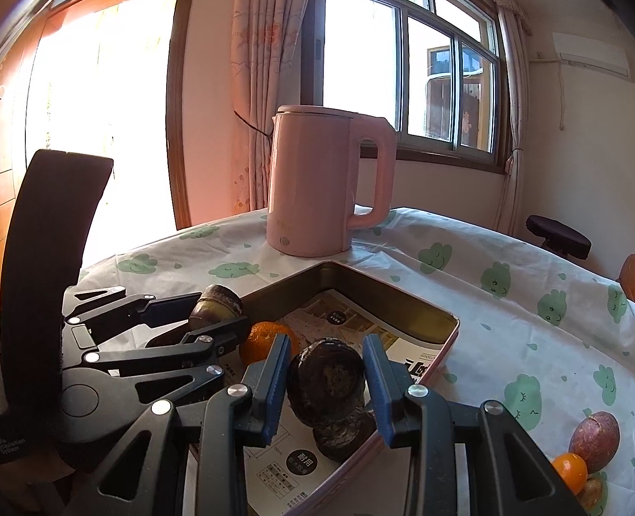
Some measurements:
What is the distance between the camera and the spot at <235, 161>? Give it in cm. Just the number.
90.4
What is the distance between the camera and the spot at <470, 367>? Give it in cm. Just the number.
18.5
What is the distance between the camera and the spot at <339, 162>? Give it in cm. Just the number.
33.2
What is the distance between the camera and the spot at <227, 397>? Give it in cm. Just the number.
6.9
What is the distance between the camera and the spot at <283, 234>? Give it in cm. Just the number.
37.9
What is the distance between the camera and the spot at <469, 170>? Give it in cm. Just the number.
153.7
